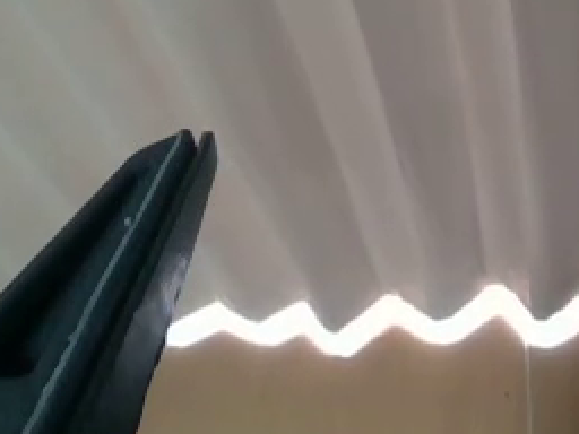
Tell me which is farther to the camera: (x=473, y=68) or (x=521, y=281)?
(x=521, y=281)

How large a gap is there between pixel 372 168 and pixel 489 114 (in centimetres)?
20.0

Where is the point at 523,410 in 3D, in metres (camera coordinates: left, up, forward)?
(-0.364, -0.301, 1.098)

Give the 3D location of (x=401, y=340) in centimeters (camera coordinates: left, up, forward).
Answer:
(-19.8, -21.3, 125.8)

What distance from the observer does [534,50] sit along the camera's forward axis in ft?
2.805

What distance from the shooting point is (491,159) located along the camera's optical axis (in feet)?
3.344

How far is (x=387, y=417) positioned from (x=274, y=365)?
0.239m

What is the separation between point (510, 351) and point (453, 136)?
1.307 ft

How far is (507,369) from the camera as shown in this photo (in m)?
1.151

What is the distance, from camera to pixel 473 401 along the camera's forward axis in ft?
3.722

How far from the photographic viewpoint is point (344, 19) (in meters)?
0.908

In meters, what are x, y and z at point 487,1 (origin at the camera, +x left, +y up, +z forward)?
(-0.237, 0.258, 0.837)

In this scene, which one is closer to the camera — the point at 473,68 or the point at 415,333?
the point at 473,68

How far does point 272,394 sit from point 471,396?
1.112ft

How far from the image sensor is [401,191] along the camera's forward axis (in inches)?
43.36

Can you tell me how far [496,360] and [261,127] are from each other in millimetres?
535

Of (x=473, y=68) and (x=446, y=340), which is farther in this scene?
(x=446, y=340)

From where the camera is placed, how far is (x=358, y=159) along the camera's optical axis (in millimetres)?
1071

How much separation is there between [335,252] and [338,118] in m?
0.287

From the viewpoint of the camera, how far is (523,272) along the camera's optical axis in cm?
118.5

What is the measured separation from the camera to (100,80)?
1055mm
